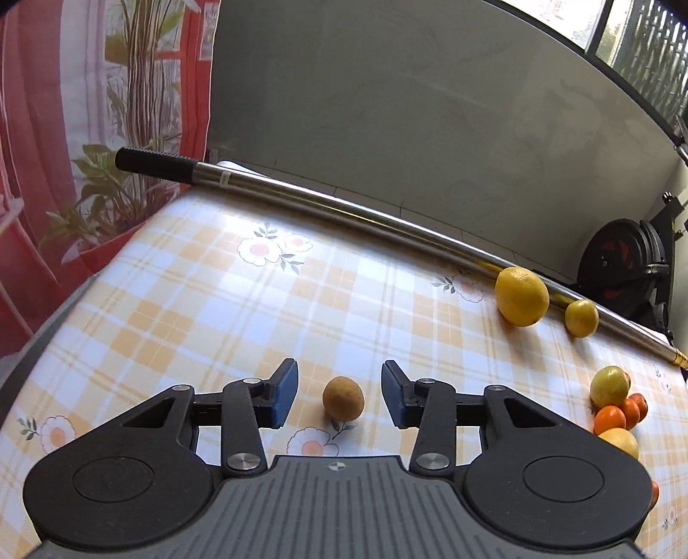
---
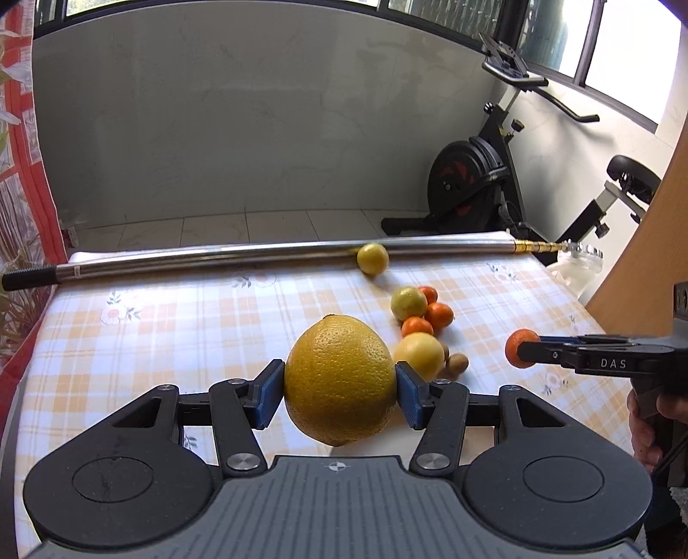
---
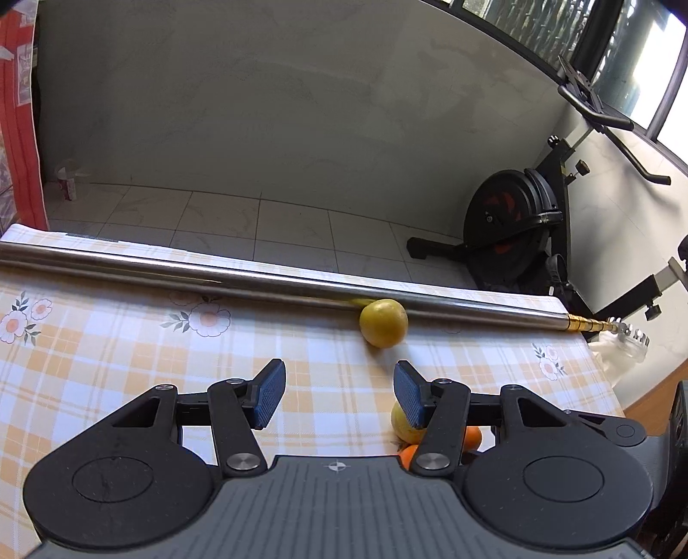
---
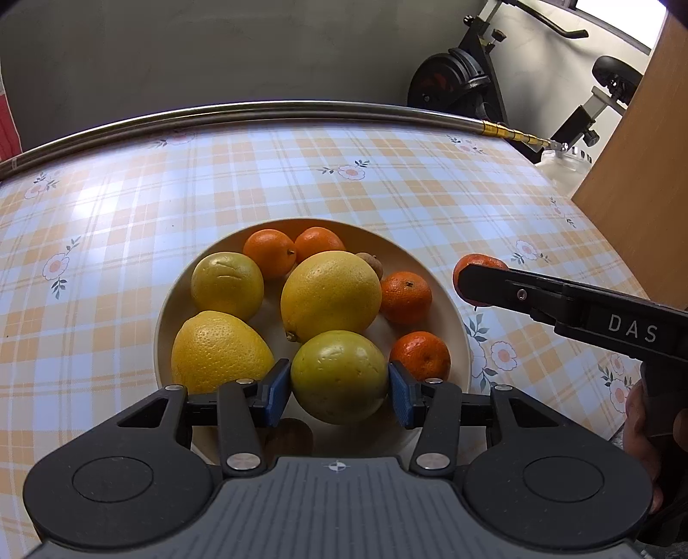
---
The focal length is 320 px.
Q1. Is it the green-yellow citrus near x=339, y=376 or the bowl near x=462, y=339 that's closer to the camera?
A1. green-yellow citrus

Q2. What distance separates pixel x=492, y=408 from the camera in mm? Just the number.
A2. 87

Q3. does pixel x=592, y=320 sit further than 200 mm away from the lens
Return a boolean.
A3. False

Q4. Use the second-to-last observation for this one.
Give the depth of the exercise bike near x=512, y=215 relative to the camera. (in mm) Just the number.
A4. 1063

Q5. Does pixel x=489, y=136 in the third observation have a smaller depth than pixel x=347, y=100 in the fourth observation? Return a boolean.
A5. True

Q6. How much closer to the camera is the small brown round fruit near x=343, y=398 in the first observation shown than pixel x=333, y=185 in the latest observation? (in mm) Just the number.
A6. 138

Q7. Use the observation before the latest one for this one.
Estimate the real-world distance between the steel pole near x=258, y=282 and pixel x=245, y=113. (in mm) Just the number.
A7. 1010

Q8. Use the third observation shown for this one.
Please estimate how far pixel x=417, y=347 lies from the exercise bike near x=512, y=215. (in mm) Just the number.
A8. 991

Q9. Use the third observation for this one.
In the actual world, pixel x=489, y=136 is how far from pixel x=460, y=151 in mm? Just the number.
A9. 160

